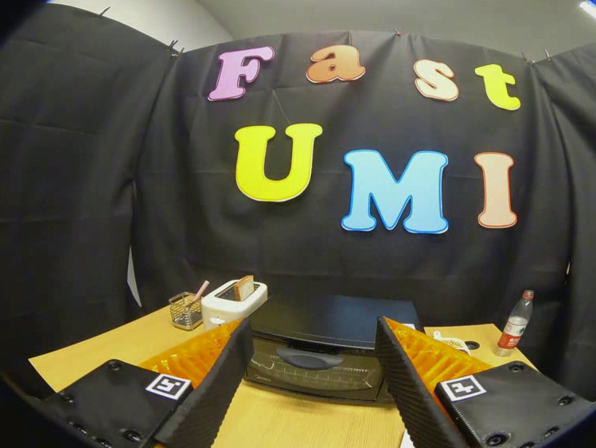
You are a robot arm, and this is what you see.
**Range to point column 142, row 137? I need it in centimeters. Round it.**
The distance between the lens and point column 142, row 137 is 91 cm.

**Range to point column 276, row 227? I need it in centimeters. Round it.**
The distance between the lens and point column 276, row 227 is 85 cm.

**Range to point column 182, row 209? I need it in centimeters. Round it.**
The distance between the lens and point column 182, row 209 is 92 cm.

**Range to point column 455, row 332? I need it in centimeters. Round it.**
The distance between the lens and point column 455, row 332 is 65 cm.

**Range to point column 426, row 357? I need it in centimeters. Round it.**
The distance between the lens and point column 426, row 357 is 9 cm.

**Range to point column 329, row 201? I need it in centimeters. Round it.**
The distance between the lens and point column 329, row 201 is 82 cm.

